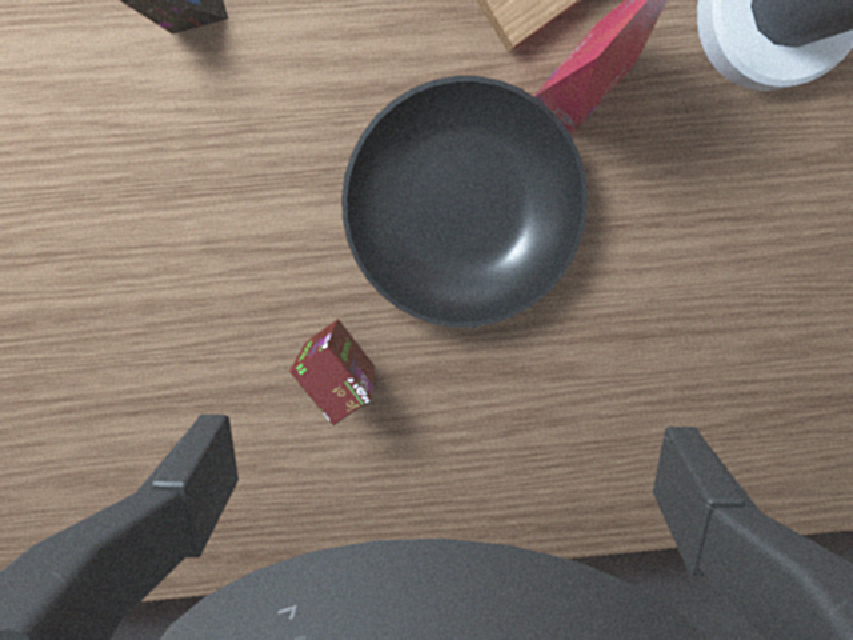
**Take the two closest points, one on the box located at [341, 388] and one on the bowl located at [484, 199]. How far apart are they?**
3.4 centimeters

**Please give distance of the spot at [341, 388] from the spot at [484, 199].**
14.1 centimeters

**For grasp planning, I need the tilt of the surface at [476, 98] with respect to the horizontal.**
50 deg

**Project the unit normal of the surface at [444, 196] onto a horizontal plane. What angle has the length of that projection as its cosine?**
90 deg

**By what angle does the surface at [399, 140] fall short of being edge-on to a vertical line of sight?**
50 deg

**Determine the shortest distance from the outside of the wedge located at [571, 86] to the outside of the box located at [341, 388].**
17.7 centimeters

